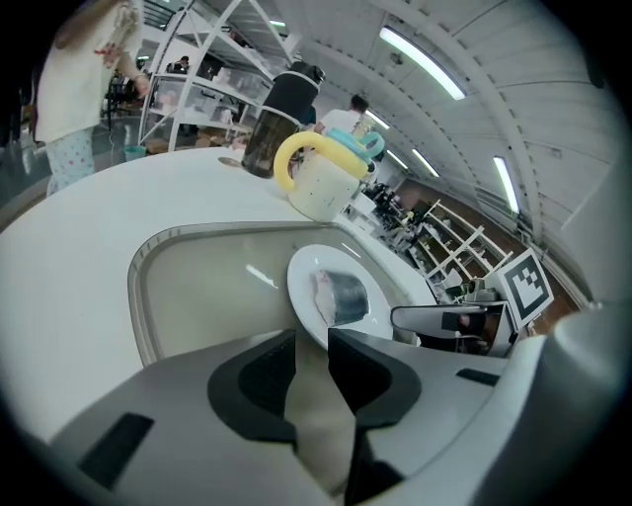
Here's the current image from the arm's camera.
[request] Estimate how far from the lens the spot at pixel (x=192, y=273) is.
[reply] about 0.100 m
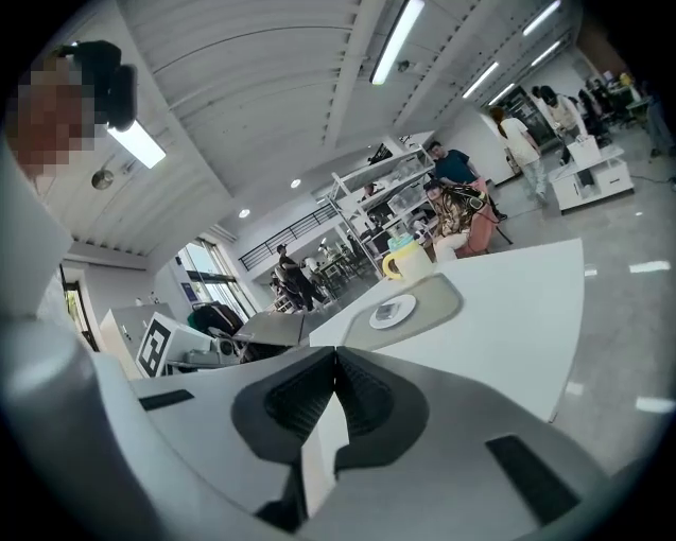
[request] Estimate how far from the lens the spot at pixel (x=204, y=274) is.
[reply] about 4.107 m
